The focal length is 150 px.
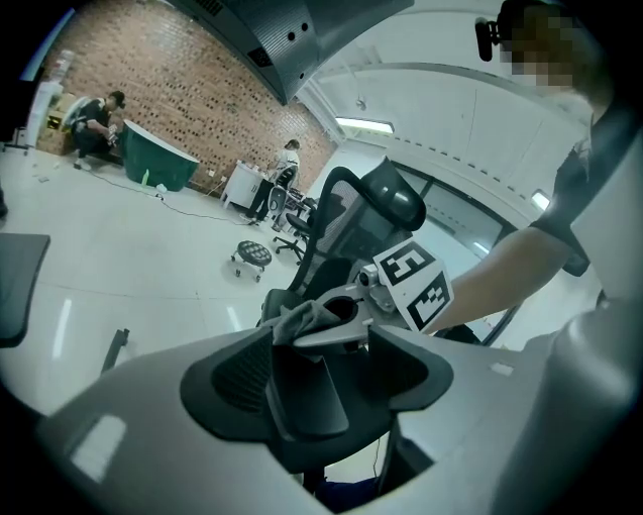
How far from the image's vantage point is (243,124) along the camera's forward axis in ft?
6.557

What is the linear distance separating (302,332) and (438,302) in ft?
0.510

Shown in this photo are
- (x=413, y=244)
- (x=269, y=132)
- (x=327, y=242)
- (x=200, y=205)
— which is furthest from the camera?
(x=269, y=132)

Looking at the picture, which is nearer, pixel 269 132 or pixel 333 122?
pixel 269 132

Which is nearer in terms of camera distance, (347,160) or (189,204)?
(189,204)

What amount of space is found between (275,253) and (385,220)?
1815 millimetres

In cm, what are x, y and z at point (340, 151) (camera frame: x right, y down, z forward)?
(49.8, -274.7, 346.9)

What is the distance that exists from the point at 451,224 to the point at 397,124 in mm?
2127

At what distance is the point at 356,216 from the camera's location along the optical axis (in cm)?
53.5

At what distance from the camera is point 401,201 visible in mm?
578

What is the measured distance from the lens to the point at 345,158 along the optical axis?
3.358m

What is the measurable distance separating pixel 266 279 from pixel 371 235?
126.2cm

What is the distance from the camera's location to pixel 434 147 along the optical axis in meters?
2.020

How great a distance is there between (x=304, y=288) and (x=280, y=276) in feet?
4.244

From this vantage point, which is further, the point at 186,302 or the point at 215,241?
the point at 215,241

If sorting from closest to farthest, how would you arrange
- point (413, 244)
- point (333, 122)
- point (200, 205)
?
point (413, 244)
point (200, 205)
point (333, 122)

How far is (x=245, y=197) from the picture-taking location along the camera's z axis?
8.375 feet

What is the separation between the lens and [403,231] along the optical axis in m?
0.645

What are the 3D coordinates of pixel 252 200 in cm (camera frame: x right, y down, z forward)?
(-122.8, -101.7, 249.2)

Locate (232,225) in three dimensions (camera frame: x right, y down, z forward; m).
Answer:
(-1.335, -0.474, 2.078)

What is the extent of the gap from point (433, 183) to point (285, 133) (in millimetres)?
3229

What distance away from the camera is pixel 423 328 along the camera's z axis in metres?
0.138

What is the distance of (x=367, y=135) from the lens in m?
2.942
